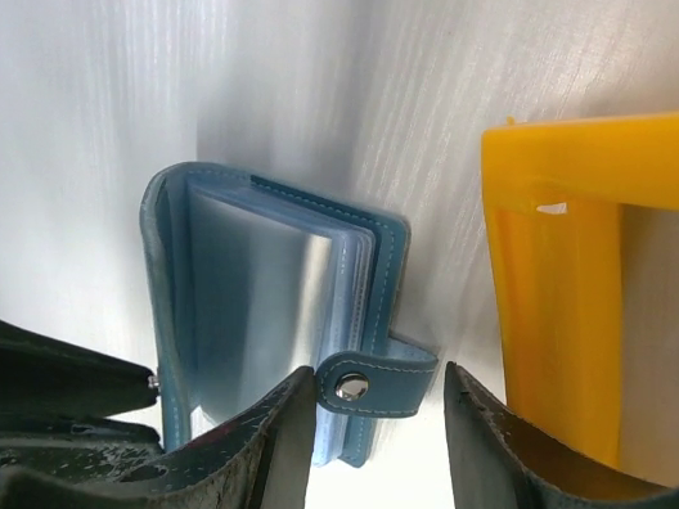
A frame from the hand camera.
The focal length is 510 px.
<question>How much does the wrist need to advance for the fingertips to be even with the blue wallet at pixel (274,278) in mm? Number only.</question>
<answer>25</answer>
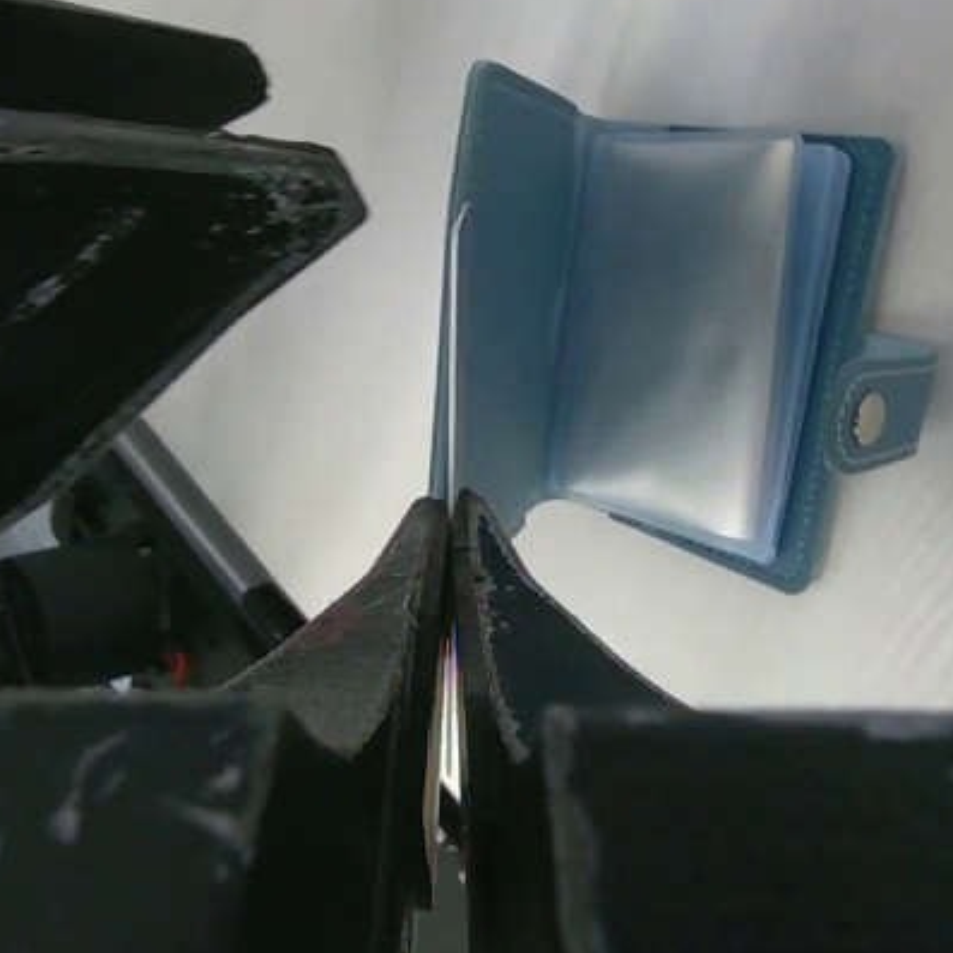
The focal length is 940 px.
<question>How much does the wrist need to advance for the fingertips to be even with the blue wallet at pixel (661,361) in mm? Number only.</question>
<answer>50</answer>
